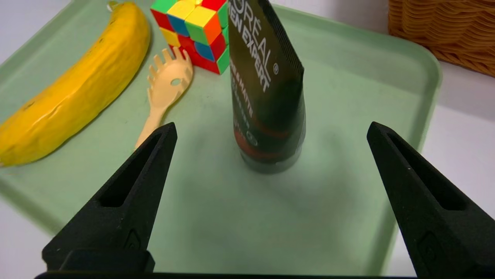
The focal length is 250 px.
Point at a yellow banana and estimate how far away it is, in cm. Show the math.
Location: (59, 111)
Endpoints: (9, 165), (144, 17)
Apparent size = sqrt((144 - 9)^2 + (165 - 17)^2) = 200 px
True size: about 17.1 cm
Distance = focal length * true size / apparent size = 250 * 17.1 / 200 = 21.4 cm
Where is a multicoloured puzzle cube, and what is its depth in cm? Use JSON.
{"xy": [191, 19], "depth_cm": 18.7}
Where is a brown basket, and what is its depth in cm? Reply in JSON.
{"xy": [449, 25], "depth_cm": 17.7}
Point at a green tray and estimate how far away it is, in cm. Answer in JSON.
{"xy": [301, 221], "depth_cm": 17.2}
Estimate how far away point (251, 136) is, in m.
0.129
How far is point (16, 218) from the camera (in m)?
0.195
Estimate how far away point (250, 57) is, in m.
0.103
